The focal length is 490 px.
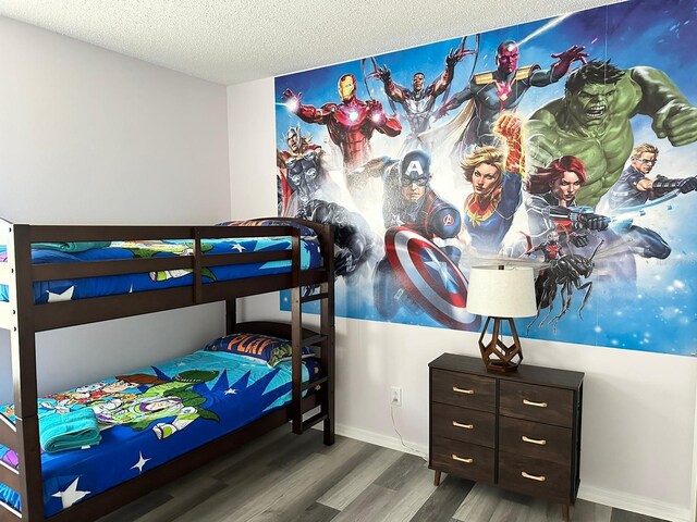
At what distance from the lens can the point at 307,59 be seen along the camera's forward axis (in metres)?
3.20

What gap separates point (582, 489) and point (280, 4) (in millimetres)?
2959

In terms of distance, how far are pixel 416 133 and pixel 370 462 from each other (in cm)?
207

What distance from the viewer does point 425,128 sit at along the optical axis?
2.99m

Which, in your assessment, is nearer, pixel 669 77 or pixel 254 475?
pixel 669 77

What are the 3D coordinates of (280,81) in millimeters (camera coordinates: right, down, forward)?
(-493, -1304, 3539)

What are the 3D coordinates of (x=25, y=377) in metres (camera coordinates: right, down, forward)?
(-1.13, 0.41, 1.70)

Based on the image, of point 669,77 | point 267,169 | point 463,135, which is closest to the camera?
point 669,77

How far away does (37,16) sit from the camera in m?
2.52

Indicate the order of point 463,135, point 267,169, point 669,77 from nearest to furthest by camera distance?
point 669,77
point 463,135
point 267,169

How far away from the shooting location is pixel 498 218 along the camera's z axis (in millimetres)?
2793

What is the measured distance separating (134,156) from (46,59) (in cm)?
70

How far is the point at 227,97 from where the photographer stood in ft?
12.6

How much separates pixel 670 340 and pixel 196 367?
2653 mm

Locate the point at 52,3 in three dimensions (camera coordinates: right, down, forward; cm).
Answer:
(-143, -125, 237)

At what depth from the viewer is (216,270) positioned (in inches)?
95.6

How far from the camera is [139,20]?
256 cm

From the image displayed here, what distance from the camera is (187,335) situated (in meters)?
3.58

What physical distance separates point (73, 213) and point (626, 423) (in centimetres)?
326

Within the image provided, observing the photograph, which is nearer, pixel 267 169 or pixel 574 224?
pixel 574 224

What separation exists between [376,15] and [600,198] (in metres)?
1.50

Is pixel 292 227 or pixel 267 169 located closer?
pixel 292 227

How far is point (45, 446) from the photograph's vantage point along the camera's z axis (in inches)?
74.1
